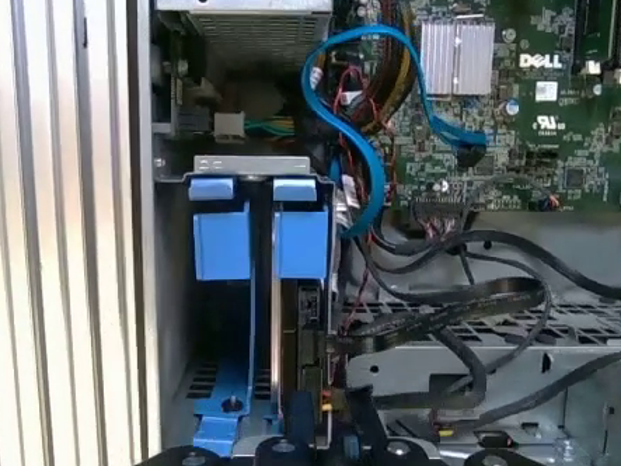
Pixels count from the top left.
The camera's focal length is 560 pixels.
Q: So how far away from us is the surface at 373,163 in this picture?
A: about 25.3 cm
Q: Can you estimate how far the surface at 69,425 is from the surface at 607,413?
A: about 32.9 cm
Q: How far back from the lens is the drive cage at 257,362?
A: about 26.8 cm
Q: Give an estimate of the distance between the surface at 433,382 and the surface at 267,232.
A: about 12.7 cm
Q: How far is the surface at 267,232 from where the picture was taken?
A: about 23.1 cm
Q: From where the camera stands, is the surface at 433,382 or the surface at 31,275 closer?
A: the surface at 433,382
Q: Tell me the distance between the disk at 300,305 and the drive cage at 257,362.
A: about 5.8 cm
